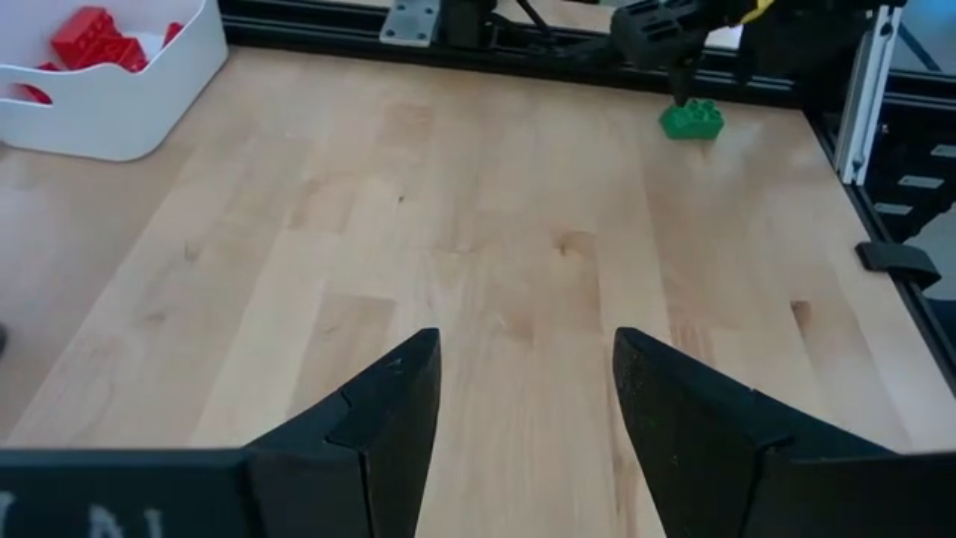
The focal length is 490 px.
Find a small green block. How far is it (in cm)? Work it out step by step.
Position in the image: (692, 121)
Edges: (660, 119), (722, 119)
Size in pixels = 722 - 660 = 62 px
Physical size: about 5.4 cm
Depth = focal length * physical size / size in pixels = 490 * 5.4 / 62 = 42.7 cm
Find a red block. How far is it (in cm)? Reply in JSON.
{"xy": [87, 27], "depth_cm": 41.9}
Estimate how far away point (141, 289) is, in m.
0.311
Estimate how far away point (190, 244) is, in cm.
33.6
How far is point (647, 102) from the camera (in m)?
0.481
